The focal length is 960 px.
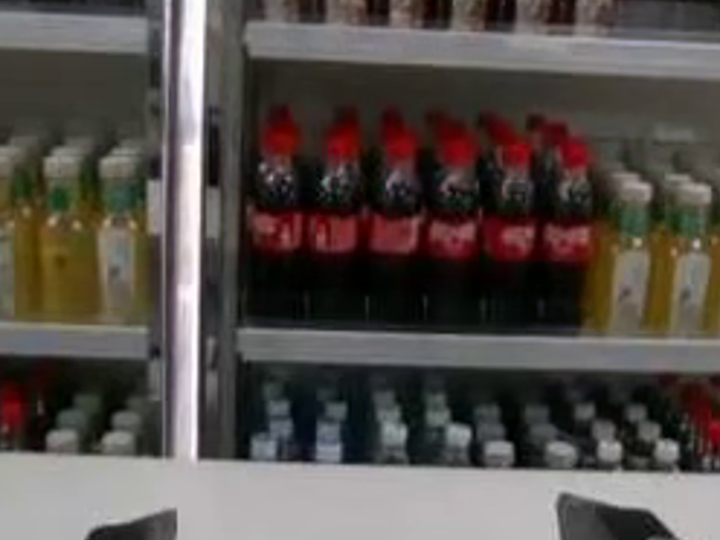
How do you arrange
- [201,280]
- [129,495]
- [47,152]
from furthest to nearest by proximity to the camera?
[47,152], [201,280], [129,495]

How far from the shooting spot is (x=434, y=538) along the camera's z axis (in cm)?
55.9

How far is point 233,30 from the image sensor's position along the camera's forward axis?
1.09 meters

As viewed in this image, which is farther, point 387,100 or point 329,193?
point 387,100

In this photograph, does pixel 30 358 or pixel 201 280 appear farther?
pixel 30 358

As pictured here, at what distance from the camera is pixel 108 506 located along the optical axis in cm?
57.4

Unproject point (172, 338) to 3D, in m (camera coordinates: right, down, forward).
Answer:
(-0.205, 0.075, 1.046)

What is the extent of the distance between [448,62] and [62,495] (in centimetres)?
72.7

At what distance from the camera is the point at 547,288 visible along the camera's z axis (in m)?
1.21

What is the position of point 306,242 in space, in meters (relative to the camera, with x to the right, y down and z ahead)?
(-0.066, -0.033, 1.178)

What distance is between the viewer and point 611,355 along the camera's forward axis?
1.19 m

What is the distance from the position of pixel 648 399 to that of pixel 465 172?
48.0 centimetres

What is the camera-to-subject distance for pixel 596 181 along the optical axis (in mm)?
1255

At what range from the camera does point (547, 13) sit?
3.809ft

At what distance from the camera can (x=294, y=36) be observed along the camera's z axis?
1102 mm

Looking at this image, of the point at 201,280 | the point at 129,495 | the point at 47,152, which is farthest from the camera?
the point at 47,152

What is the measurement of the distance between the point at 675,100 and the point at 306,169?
0.65m

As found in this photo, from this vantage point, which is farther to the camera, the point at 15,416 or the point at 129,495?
the point at 15,416

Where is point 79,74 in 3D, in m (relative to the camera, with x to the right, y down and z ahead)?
(-0.414, -0.288, 1.425)

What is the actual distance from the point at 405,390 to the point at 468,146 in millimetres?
393

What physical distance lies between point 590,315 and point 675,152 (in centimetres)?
33.7

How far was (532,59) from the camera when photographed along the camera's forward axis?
1138mm

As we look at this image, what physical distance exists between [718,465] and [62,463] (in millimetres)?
911
